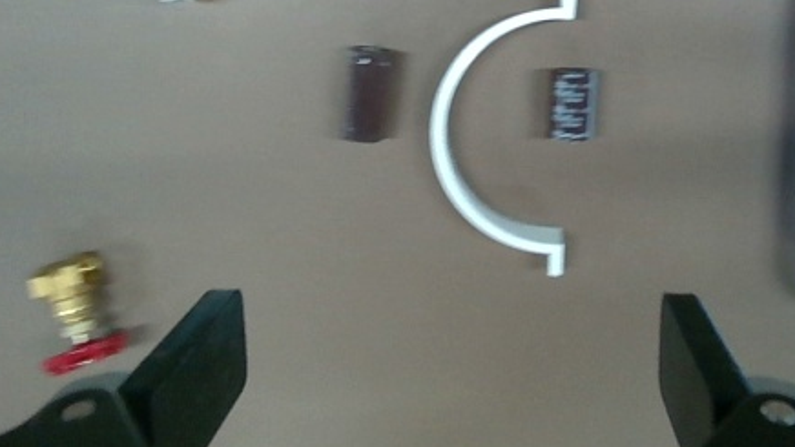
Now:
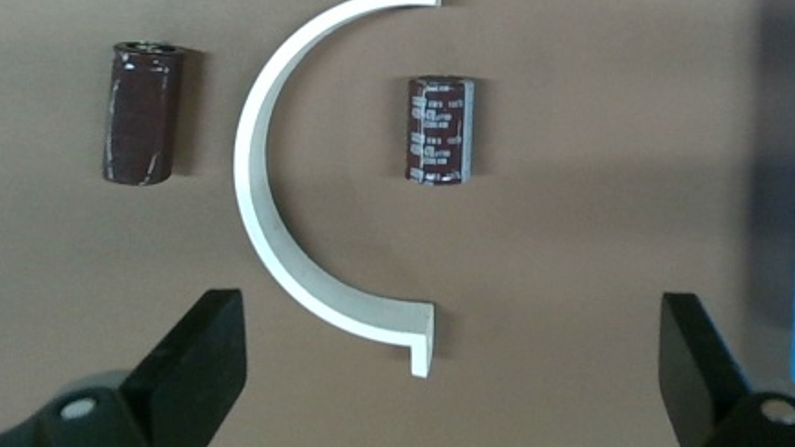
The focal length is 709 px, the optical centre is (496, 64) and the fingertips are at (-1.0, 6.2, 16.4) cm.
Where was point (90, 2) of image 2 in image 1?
[326, 18]
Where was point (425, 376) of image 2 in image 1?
[559, 276]
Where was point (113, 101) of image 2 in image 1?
[351, 86]
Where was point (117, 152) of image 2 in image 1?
[354, 121]
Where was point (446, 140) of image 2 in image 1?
[580, 110]
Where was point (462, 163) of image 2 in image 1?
[588, 127]
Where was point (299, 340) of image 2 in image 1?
[471, 249]
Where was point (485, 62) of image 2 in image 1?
[602, 58]
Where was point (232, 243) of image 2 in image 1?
[424, 184]
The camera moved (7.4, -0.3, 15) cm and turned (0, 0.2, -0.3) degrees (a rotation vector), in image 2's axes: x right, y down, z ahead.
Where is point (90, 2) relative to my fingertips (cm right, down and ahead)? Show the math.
Match in image 1: (326, 18)
Lens distortion: small
Corrected for the turn = (326, 18) rotated by (0, -0.2, 0.3) degrees = (324, 17)
Shift in x = 324 - 90 = 234 px
Pixels from centre = 324 - 496 = -172 px
Depth = (focal length * move right - pixels from centre * move ahead) / shift = (709 * 7.4 - (-172) * 15) / 234 = (5246.6 - (-2580)) / 234 = 7826.6 / 234 = 33.4 cm
Right of the camera: about -19.3 cm
Down from the camera: about -2.9 cm
Offset = (right, down, depth) - fingertips = (-19.3, -2.9, 33.4) - (-1.0, 6.2, 16.4) = (-18.3, -9.1, 17.0) cm
Would the fingertips close on that exact spot? no
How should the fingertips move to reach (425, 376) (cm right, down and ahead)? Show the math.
Match in image 1: (559, 276)
Lens distortion: small
Corrected for the turn = (559, 276) rotated by (0, -0.2, 0.3) degrees = (555, 276)
Shift in x = 555 - 425 = 130 px
Pixels from centre = 555 - 496 = 59 px
Depth = (focal length * move right - pixels from centre * move ahead) / shift = (709 * 7.4 - 59 * 15) / 130 = (5246.6 - 885) / 130 = 4361.6 / 130 = 33.6 cm
Right of the camera: about -3.4 cm
Down from the camera: about 14.9 cm
Offset = (right, down, depth) - fingertips = (-3.4, 14.9, 33.6) - (-1.0, 6.2, 16.4) = (-2.4, 8.7, 17.2) cm
Would the fingertips close on that exact spot? no
